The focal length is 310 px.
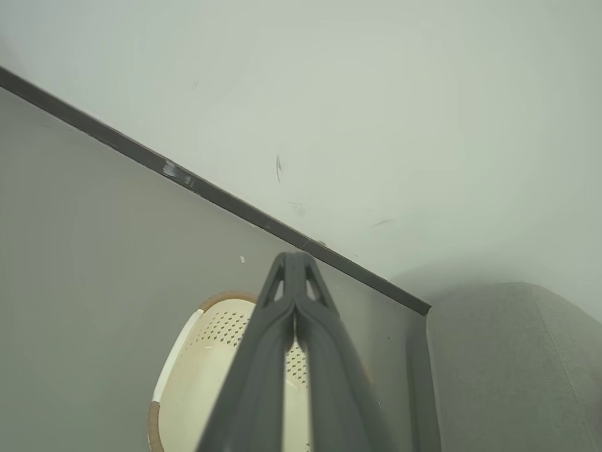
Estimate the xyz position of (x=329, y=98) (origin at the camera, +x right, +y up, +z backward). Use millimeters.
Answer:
(51, 223, -541)

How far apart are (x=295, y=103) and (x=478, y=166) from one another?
36.1cm

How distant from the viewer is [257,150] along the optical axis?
2.106 ft

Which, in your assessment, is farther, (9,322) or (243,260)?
(243,260)

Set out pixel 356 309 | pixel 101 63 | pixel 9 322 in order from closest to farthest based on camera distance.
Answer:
pixel 9 322 → pixel 101 63 → pixel 356 309

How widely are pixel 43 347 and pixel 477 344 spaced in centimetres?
72.9

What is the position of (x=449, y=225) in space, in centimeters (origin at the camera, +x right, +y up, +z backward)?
(33.4, 0.2, -68.0)

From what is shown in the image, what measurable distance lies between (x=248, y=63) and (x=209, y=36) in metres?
0.074

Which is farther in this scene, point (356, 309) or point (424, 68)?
point (356, 309)

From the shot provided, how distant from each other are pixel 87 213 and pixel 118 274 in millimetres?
140

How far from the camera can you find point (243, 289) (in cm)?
65.0

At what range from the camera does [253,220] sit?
0.776m

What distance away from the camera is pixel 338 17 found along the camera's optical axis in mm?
457

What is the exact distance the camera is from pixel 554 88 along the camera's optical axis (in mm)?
461

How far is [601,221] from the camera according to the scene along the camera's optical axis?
0.595 m

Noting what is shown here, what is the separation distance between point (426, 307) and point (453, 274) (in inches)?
6.31

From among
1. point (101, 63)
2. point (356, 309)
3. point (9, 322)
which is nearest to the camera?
point (9, 322)

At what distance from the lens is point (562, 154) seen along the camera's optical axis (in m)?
0.524

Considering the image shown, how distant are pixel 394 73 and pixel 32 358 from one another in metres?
0.685

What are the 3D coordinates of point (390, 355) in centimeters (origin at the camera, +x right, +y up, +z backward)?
(22.8, -33.0, -75.3)

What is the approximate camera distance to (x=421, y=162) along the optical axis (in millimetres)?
591

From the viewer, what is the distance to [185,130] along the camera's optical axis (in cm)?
63.8
